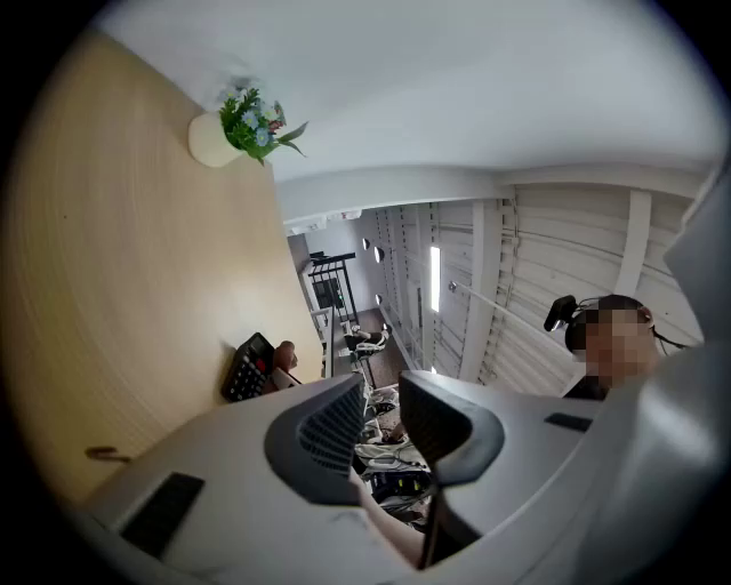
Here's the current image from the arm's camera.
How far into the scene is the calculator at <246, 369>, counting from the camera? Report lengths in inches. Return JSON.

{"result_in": 10.0}

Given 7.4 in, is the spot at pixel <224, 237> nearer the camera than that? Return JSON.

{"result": false}

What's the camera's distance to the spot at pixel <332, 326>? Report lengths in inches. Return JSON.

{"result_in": 63.9}

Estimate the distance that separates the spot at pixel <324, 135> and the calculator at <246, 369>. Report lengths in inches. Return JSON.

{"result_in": 30.3}

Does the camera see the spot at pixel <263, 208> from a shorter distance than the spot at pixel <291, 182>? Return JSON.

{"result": true}

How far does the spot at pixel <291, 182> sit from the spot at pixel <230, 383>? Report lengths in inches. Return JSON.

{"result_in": 50.1}

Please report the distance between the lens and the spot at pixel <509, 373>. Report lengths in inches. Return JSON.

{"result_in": 81.7}

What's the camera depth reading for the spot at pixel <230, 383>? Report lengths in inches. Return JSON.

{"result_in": 8.4}

